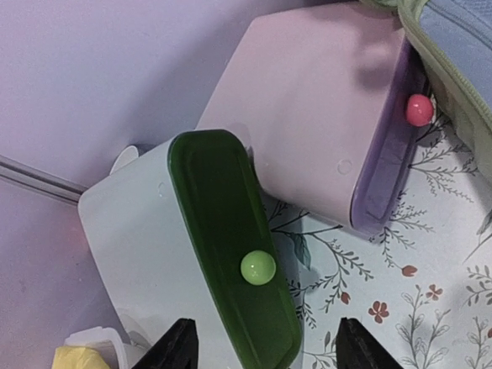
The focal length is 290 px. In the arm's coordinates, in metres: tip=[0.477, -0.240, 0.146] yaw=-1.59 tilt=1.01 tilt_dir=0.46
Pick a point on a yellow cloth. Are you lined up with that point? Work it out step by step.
Yellow cloth: pixel (88, 364)
Going straight down, the gripper lands at: (375, 312)
Error right in the picture: about -0.262 m
Error up in the picture: about -0.074 m
Picture right, in the arm's axes = (cos(yaw), sin(yaw)) = (cos(-1.59), sin(-1.59)) = (-0.019, -1.000)
Picture up, in the arm's axes = (-sin(yaw), cos(yaw)) = (1.000, -0.019)
Move = error right * picture right + error up * picture up = -0.262 * (-0.019, -1.000) + (-0.074) * (1.000, -0.019) = (-0.069, 0.263) m
Target = tip + move = (0.477, -0.240) + (-0.069, 0.263) = (0.408, 0.023) m
Distance to move = sqrt((-0.069)^2 + 0.263^2) = 0.272 m
Lined up (within 0.02 m)? 0.272 >= 0.02, so no
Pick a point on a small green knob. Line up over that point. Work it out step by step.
Small green knob: pixel (258, 266)
Going straight down, the gripper lands at: (375, 312)
Error right in the picture: about -0.053 m
Error up in the picture: about 0.036 m
Picture right, in the arm's axes = (cos(yaw), sin(yaw)) = (cos(-1.59), sin(-1.59)) = (-0.019, -1.000)
Picture up, in the arm's axes = (-sin(yaw), cos(yaw)) = (1.000, -0.019)
Move = error right * picture right + error up * picture up = -0.053 * (-0.019, -1.000) + 0.036 * (1.000, -0.019) = (0.037, 0.052) m
Target = tip + move = (0.477, -0.240) + (0.037, 0.052) = (0.514, -0.188) m
Distance to move = sqrt(0.037^2 + 0.052^2) = 0.064 m
Lined up to begin with (within 0.02 m)? 0.064 >= 0.02, so no
